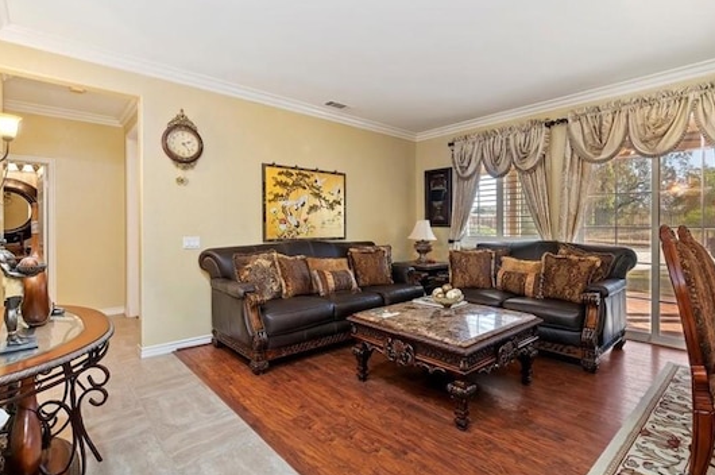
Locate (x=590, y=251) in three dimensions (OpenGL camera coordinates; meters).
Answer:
(2.39, -0.14, -3.80)

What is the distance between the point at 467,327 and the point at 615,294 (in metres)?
1.70

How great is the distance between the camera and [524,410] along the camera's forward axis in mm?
2461

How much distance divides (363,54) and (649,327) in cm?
398

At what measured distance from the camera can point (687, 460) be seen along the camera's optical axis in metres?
1.91

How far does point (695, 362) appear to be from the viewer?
5.51ft

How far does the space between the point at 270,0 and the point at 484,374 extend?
3.21 meters

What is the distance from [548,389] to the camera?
2.78 metres

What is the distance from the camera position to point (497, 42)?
9.88 ft

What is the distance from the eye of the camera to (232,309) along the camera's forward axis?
3.42 metres

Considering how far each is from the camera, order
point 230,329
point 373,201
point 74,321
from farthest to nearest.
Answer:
point 373,201, point 230,329, point 74,321

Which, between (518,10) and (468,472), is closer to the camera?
(468,472)

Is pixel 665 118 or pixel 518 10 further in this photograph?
pixel 665 118

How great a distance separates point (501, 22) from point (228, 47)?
2.19 metres

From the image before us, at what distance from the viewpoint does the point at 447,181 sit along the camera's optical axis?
5625mm

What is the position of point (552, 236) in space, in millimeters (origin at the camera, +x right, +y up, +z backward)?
(2319, 11, -4401)

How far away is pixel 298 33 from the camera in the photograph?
2875mm

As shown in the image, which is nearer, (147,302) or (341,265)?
(147,302)

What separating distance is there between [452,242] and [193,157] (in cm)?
361

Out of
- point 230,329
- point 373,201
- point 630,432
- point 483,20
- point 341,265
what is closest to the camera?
point 630,432

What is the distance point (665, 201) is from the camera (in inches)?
148

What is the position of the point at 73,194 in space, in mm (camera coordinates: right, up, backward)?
(-3619, 545, -4777)

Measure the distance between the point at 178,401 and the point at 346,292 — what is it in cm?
184
